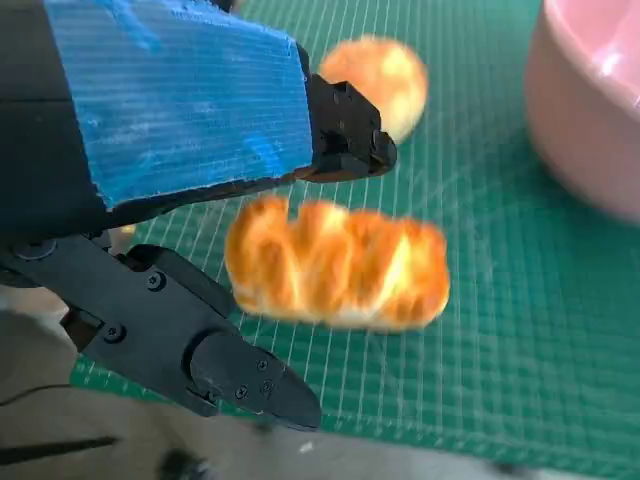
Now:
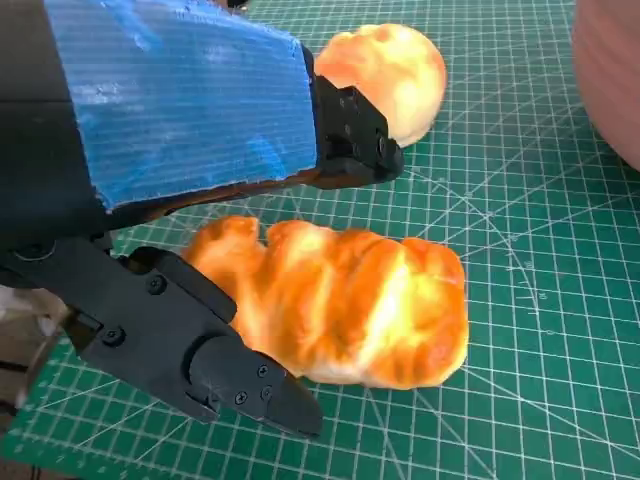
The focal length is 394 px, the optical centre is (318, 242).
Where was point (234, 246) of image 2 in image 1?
[273, 222]
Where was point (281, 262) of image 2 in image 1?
[315, 233]
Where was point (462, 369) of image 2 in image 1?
[439, 315]
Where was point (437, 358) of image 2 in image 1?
[430, 302]
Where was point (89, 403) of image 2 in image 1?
hidden
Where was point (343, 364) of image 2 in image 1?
[362, 309]
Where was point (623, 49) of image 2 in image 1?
[558, 88]
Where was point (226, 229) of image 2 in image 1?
[266, 208]
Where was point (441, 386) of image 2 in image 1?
[425, 328]
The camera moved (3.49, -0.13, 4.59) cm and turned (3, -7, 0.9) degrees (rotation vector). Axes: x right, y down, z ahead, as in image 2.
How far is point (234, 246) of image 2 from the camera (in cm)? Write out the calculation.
In image 1: (273, 222)
Lens distortion: small
Corrected for the turn = (273, 222) rotated by (-3, 7, -0.9) degrees = (321, 243)
Parallax in x = 321 - 234 = 87 px
Pixels from centre = 321 - 318 = 3 px
Depth = (focal length * move right - pixels from centre * move ahead) / parallax = (394 * 3.49 - 3 * 4.59) / 87 = (1375.06 - 13.77) / 87 = 1361.29 / 87 = 15.6 cm
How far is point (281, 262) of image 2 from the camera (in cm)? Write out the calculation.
In image 1: (315, 233)
Lens distortion: small
Corrected for the turn = (315, 233) rotated by (-3, 7, -0.9) degrees = (363, 253)
Parallax in x = 363 - 281 = 82 px
Pixels from centre = 363 - 318 = 45 px
Depth = (focal length * move right - pixels from centre * move ahead) / parallax = (394 * 3.49 - 45 * 4.59) / 82 = (1375.06 - 206.55) / 82 = 1168.51 / 82 = 14.3 cm
